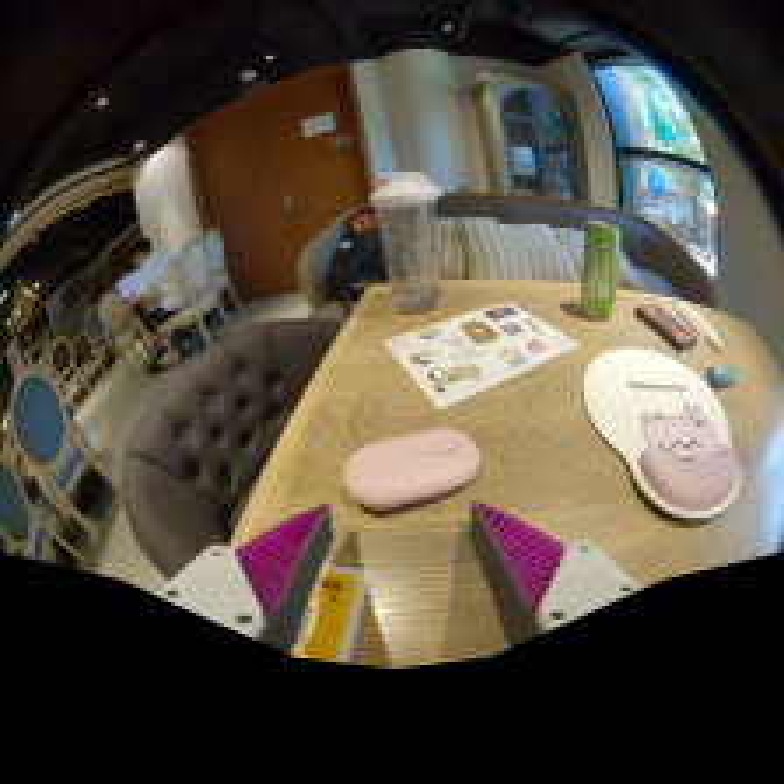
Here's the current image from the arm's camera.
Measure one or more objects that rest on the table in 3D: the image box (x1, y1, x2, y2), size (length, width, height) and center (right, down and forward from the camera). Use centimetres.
- pink computer mouse: [343, 430, 480, 511], [10.1, 5.6, 2.2], [1.5, 6.2, 23.1] cm

